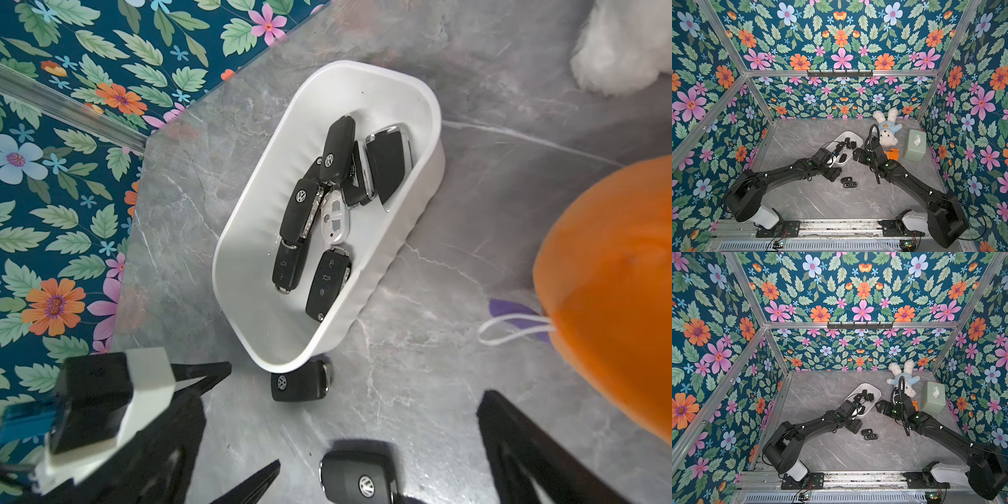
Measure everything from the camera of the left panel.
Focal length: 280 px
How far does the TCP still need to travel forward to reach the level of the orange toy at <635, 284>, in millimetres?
The orange toy at <635, 284> is 23mm ahead.
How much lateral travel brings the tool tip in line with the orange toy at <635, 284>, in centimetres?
About 10.8cm to the right.
